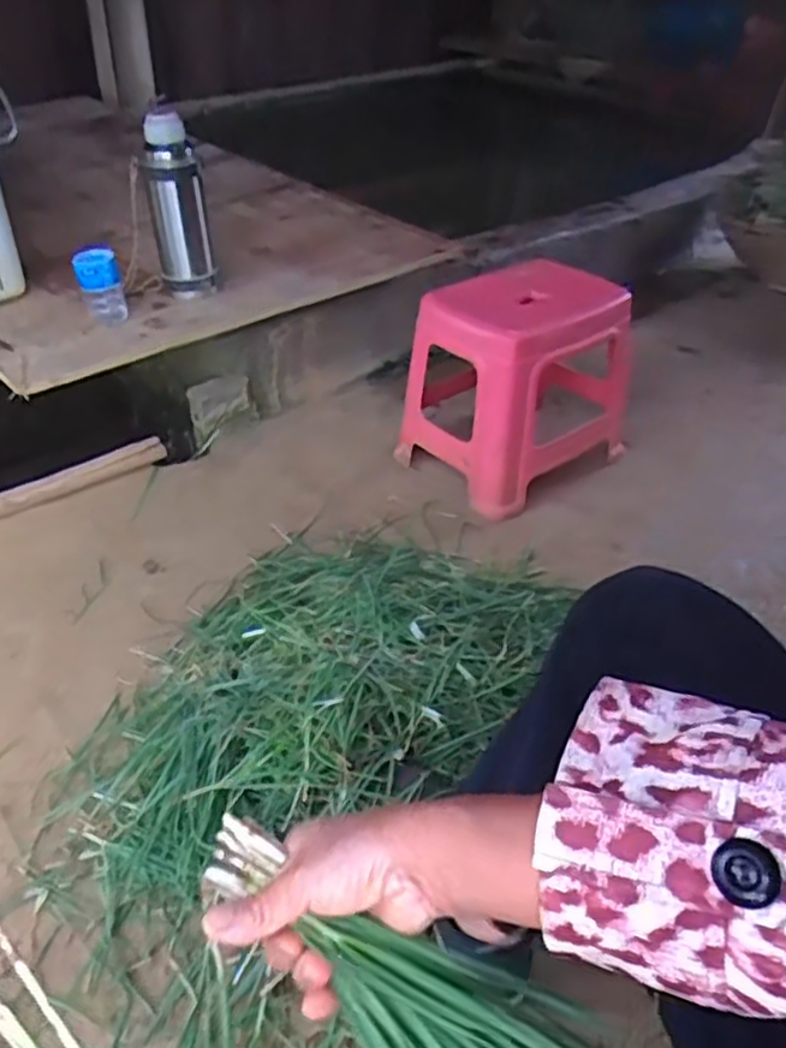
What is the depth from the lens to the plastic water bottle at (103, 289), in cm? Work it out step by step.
Edges: (90, 248), (114, 321)
Actual span across the line of sight ≈ 13.1 cm
Apparent span = √((114 − 90)² + (321 − 248)²) = 77 px
Focal length ≈ 770 px
Distance from the camera = focal length × actual span ÷ apparent span = 770 × 13.1 ÷ 77 = 131.0 cm
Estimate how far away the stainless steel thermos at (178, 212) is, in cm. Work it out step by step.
Edges: (157, 105), (196, 295)
Actual span across the line of sight ≈ 33.2 cm
Apparent span = √((196 − 157)² + (295 − 105)²) = 194 px
Distance from the camera = focal length × actual span ÷ apparent span = 770 × 33.2 ÷ 194 = 131.8 cm
